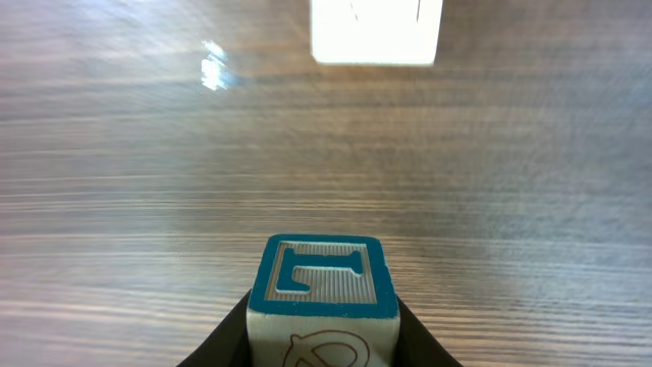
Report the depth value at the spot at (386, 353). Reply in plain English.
The camera sees the spot at (386, 353) at a depth of 69 millimetres.
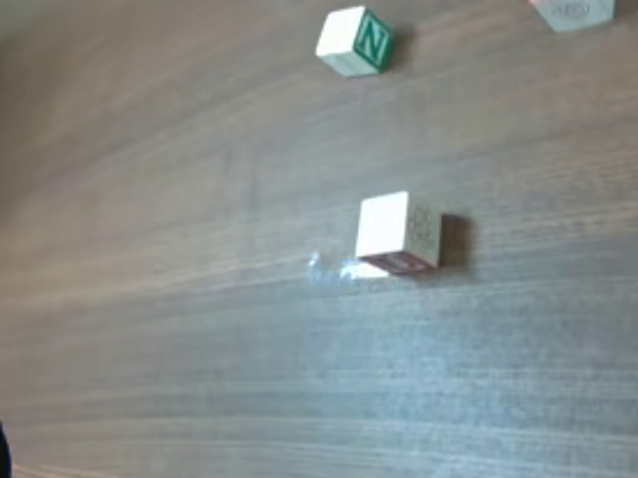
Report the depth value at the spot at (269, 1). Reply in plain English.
The camera sees the spot at (269, 1) at a depth of 566 millimetres.
